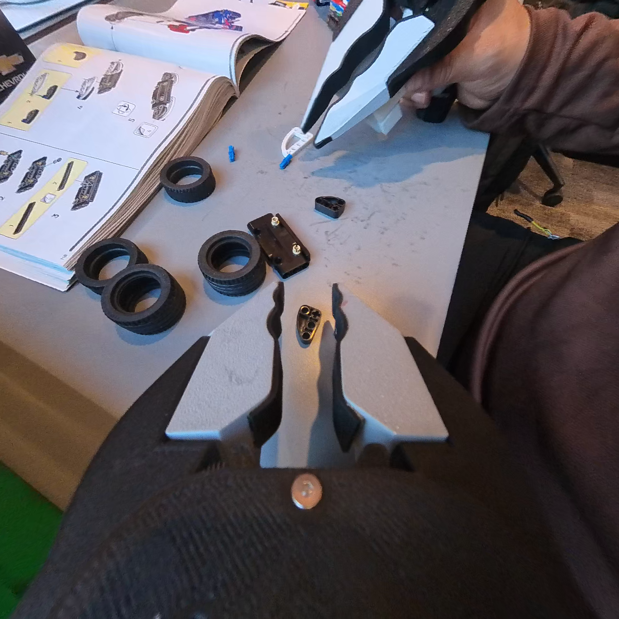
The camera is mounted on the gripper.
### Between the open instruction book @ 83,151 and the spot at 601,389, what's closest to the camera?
the spot at 601,389

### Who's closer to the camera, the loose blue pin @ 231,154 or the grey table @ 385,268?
the grey table

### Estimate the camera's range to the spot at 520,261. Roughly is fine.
28cm

